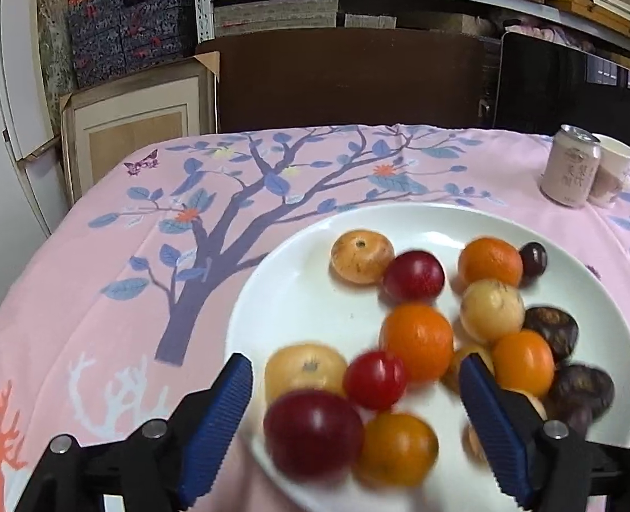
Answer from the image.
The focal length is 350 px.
Note to self: check how much farther the spot at (137, 376) is from the camera than the spot at (237, 454). No need to be exact. Answer in a sentence. Answer: The gap is 38 millimeters.
At what distance from the camera does the spot at (153, 179) appear? No need to be exact. Tell me briefly. Answer: About 429 millimeters.
How much distance lies between the spot at (137, 376) and the spot at (153, 179), point to point? No need to be exact. Answer in a sentence. Answer: My estimate is 305 millimeters.
Tell me which of the spot at (453, 82) and the spot at (431, 261) sits nearer to the lens. Answer in a sentence. Answer: It's the spot at (431, 261).
The spot at (538, 301) to the spot at (431, 261), how far? No need to be exact. Tell me briefly. Answer: ~96 millimeters
what depth is the spot at (513, 251) at
No need to be exact. Answer in a sentence. Answer: I'd estimate 211 millimeters.
How far is the spot at (538, 301) from me, looking through this camera? No need to be exact. Tell me briefly. Answer: Around 221 millimeters.
